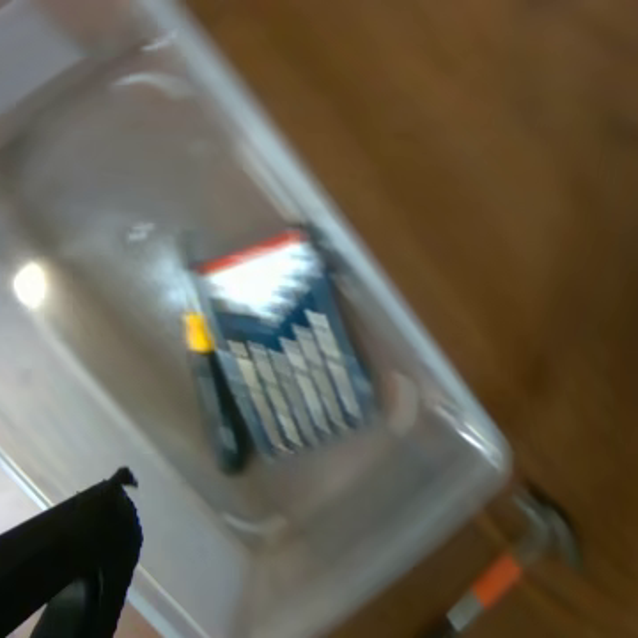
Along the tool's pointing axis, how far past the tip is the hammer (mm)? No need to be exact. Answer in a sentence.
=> The hammer lies ahead of the gripper tips, along the gripper axis, by 234 mm.
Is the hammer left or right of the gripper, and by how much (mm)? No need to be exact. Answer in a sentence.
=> The left/right gap between the gripper fingers and the hammer measures 98 mm to the right.
